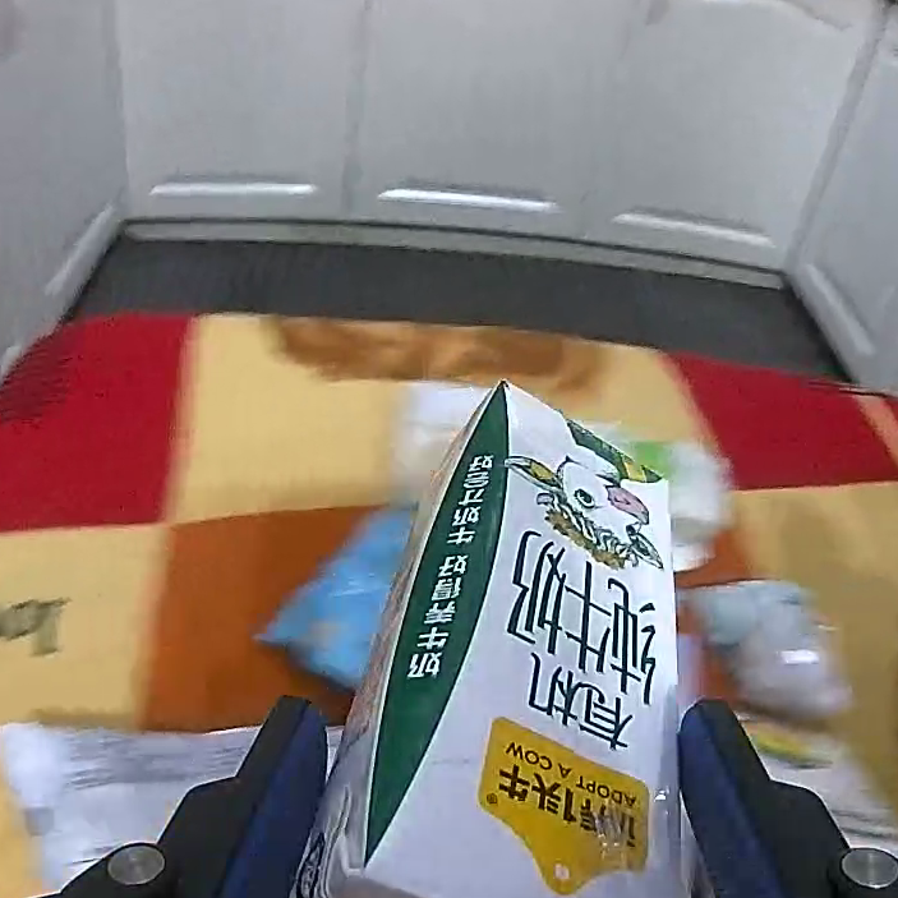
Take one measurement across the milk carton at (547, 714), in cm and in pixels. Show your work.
Physical size ≈ 4.8 cm
Edge pixels: (372, 659), (674, 755)
Size in pixels = √((674 − 372)² + (755 − 659)²) = 317 px
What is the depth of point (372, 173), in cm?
135.0
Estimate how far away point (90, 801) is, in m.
0.197
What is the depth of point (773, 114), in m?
1.291
